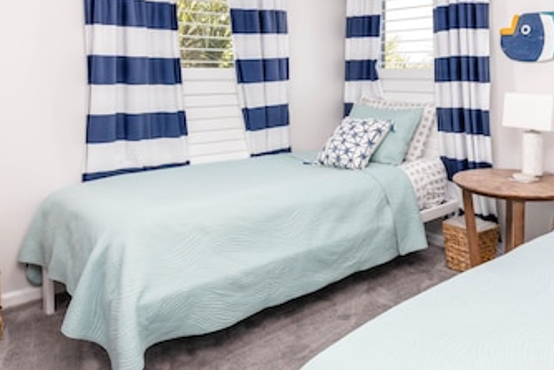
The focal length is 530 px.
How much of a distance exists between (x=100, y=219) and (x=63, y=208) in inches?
16.2

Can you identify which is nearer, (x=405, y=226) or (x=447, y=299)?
(x=447, y=299)

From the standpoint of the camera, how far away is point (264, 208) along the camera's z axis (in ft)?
7.96

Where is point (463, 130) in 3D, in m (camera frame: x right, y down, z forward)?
(1.15, -0.34, 3.12)

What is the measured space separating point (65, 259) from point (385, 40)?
2.47 meters

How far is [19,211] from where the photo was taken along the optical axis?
2.88 m

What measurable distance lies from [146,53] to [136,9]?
24cm

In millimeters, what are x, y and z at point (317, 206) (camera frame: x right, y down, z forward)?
(206, 101, 2568)

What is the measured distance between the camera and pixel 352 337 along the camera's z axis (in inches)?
47.5

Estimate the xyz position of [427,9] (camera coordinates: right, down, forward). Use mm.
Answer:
(1005, -1175, 3365)

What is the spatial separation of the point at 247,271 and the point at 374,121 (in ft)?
4.43

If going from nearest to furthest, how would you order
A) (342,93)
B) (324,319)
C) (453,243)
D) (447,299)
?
(447,299) < (324,319) < (453,243) < (342,93)

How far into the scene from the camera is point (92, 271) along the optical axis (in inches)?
84.4

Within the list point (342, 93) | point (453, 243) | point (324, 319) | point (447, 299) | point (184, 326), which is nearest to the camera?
point (447, 299)

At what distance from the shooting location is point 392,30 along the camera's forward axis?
361cm

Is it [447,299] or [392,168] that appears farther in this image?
[392,168]

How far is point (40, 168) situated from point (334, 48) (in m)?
2.13

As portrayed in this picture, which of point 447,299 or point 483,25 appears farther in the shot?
point 483,25

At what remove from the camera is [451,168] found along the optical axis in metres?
3.23

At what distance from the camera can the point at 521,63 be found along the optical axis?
9.39 ft

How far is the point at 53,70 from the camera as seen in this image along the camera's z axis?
2854mm

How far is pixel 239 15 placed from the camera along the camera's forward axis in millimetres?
3324

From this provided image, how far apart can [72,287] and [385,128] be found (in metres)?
1.85
